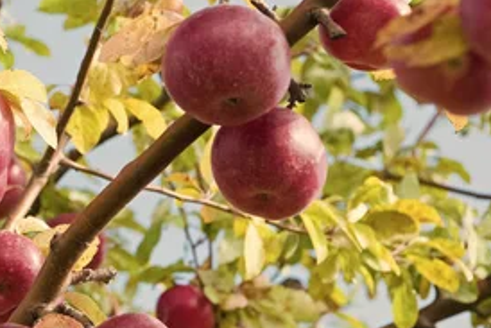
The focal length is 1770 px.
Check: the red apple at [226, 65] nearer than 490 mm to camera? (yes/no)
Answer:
No.
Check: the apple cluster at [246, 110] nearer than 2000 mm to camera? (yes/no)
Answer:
Yes.
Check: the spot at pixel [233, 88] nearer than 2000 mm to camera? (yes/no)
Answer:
Yes.
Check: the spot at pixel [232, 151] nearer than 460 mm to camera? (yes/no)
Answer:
No.
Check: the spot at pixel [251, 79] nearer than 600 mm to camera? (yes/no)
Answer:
No.
